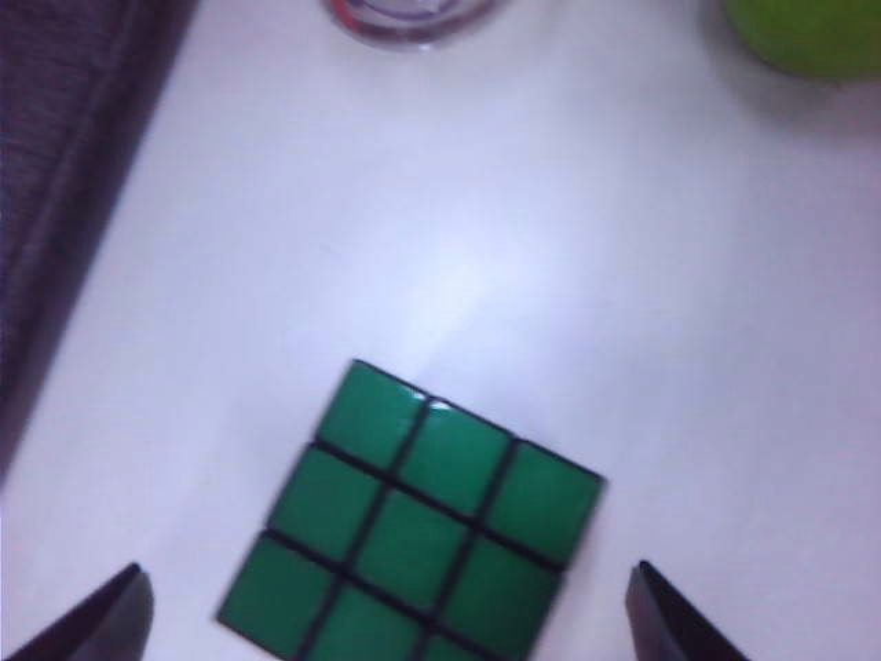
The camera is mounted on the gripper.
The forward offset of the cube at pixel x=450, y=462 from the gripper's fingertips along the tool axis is 31 millimeters.
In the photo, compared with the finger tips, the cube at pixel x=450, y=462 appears higher.
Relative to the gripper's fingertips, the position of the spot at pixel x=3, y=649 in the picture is lower.
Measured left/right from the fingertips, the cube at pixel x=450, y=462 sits 9 millimeters to the right.
